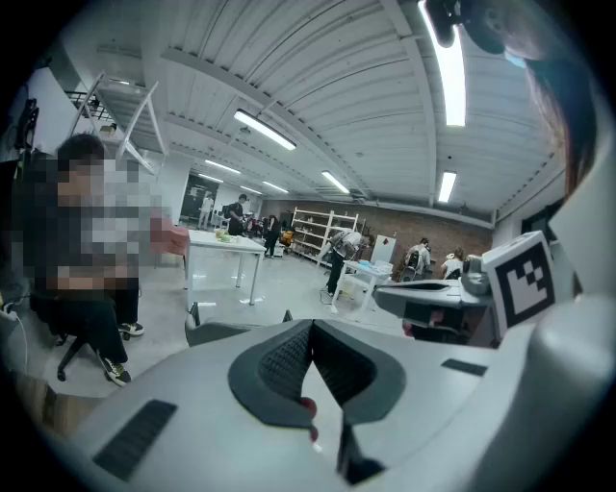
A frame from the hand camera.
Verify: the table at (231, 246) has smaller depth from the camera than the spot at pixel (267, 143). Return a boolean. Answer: true
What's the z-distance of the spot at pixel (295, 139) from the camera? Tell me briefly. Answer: I'd say 2.57 m.
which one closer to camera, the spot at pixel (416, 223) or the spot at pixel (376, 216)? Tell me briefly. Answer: The spot at pixel (416, 223) sits closer.
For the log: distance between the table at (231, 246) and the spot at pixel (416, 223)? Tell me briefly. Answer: 4.51 m
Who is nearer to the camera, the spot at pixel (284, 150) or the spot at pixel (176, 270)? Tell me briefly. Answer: The spot at pixel (176, 270) is closer.
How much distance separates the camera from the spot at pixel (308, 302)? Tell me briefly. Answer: I'd say 2.22 m.
